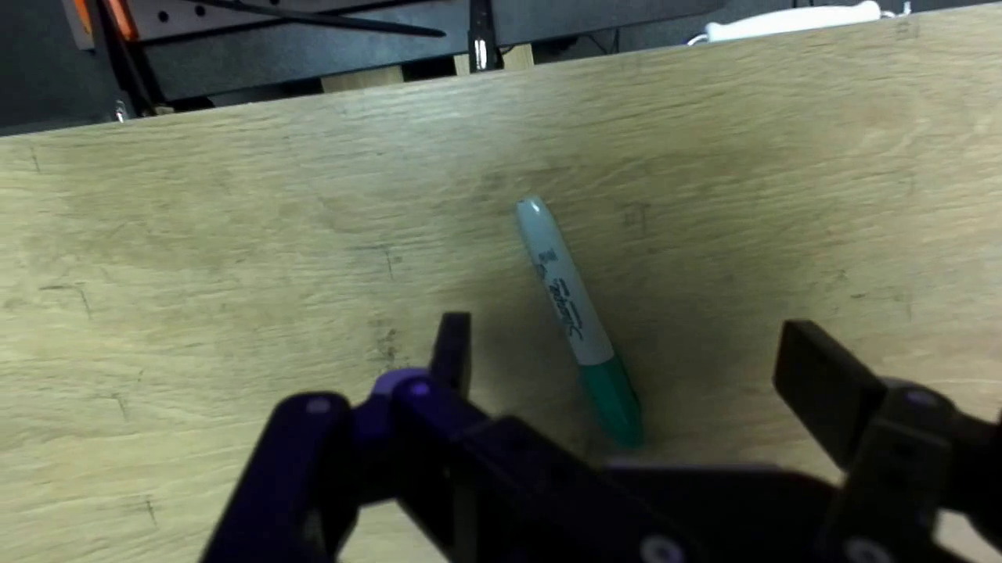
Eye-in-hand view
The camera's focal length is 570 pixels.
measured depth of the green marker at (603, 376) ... 29.3 cm
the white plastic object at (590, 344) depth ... 28.9 cm
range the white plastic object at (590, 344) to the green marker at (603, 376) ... 1.9 cm
